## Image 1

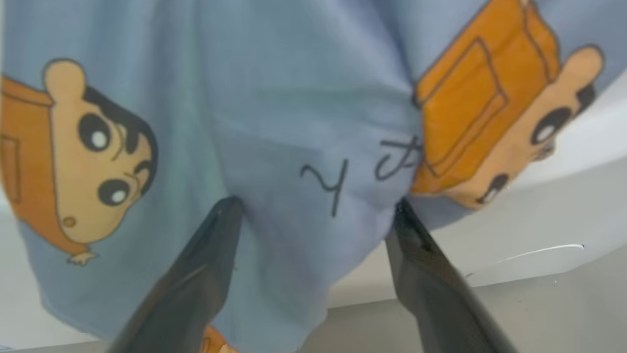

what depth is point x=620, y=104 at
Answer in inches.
5.4 inches.
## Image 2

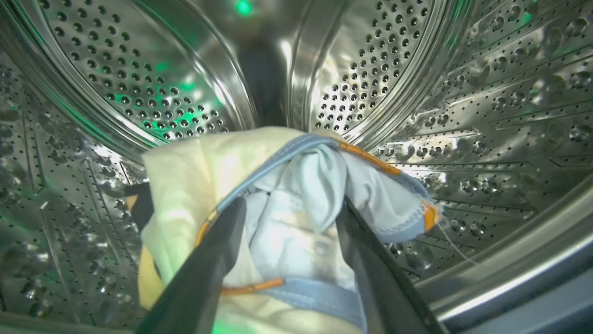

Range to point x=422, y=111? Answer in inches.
11.3 inches, roughly.
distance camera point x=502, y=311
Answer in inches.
Close to 4.2 inches.
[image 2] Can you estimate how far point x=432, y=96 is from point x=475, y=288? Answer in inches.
Estimated: 9.0 inches.
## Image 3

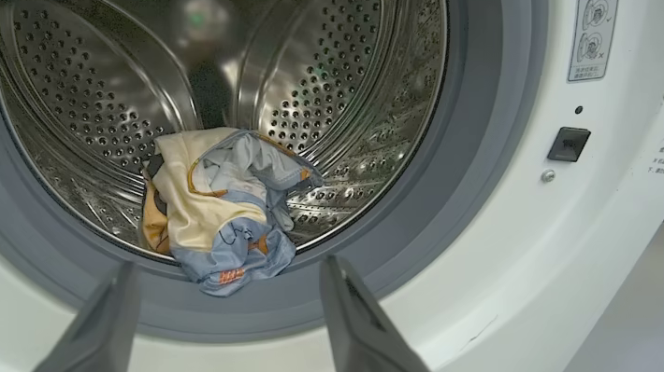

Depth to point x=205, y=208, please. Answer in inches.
About 13.4 inches.
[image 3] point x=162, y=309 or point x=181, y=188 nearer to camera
Point x=162, y=309 sits closer.
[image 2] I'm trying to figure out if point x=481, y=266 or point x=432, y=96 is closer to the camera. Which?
point x=481, y=266
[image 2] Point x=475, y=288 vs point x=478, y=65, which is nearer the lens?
Should be point x=475, y=288.
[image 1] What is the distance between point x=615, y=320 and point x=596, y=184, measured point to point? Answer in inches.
It's about 12.2 inches.
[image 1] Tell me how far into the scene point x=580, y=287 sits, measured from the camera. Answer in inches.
It's roughly 15.3 inches from the lens.
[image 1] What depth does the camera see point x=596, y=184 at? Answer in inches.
Maybe 6.7 inches.
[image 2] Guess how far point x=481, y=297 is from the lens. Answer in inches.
It's about 4.5 inches away.
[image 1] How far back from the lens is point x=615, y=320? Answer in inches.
Close to 14.7 inches.
